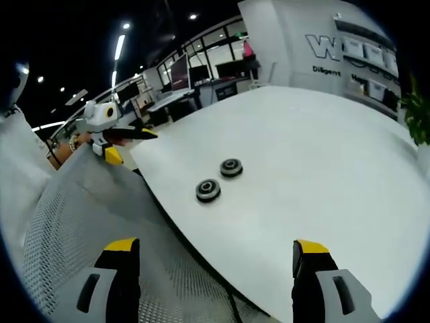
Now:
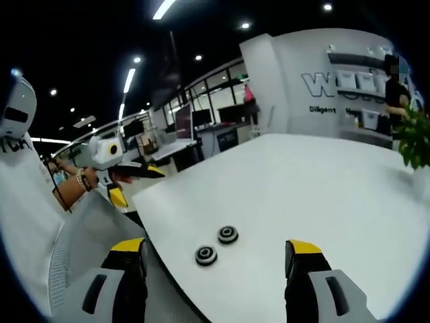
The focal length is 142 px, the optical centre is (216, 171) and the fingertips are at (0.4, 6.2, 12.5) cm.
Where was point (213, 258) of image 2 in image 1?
[216, 192]
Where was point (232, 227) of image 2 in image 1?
[236, 159]
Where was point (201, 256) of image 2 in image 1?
[202, 190]
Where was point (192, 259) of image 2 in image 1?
[192, 196]
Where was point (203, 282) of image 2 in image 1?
[205, 222]
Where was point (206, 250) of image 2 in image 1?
[208, 184]
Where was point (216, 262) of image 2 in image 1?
[219, 197]
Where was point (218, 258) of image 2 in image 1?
[221, 193]
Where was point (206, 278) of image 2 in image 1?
[208, 216]
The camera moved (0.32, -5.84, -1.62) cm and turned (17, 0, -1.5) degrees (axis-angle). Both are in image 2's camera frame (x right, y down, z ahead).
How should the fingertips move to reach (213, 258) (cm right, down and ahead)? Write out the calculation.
Same point in image 1: (216, 192)
Lens distortion: too large to triangulate
Estimated depth ≈ 22.6 cm
Right of the camera ≈ -0.5 cm
Down from the camera ≈ 15.9 cm
Offset = (right, down, depth) − fingertips = (-0.5, 15.9, 22.6) − (0.4, 6.2, 12.5) = (-0.9, 9.7, 10.1) cm
Between the fingers? no
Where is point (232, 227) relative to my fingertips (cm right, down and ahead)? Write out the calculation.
Same point in image 1: (236, 159)
Lens distortion: too large to triangulate
Estimated depth ≈ 28.8 cm
Right of the camera ≈ 3.4 cm
Down from the camera ≈ 12.0 cm
Offset = (right, down, depth) − fingertips = (3.4, 12.0, 28.8) − (0.4, 6.2, 12.5) = (3.0, 5.8, 16.3) cm
Between the fingers? no
